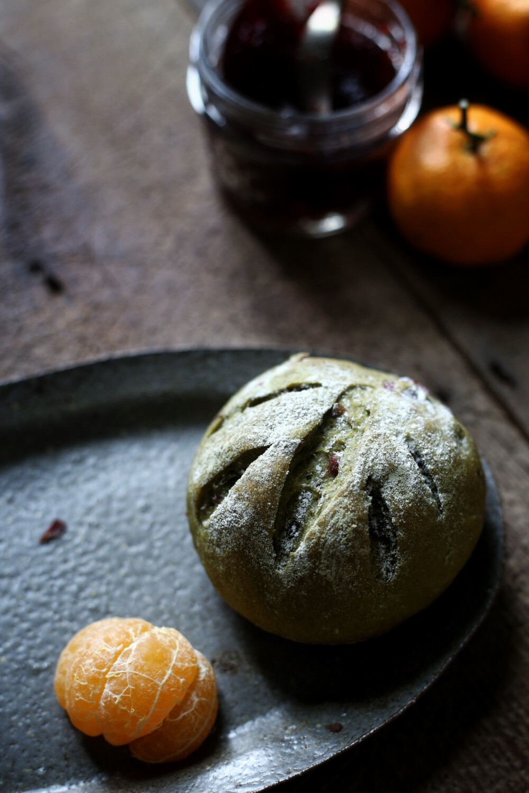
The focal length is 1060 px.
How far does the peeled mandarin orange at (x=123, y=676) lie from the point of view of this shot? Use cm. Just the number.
30.9
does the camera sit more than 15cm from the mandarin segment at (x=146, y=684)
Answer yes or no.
yes
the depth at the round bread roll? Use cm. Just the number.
31.5
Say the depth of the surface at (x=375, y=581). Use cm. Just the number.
31.6
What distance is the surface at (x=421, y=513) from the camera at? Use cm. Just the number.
31.9
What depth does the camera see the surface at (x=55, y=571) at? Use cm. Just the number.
35.5
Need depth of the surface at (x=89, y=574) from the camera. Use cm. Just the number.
35.5
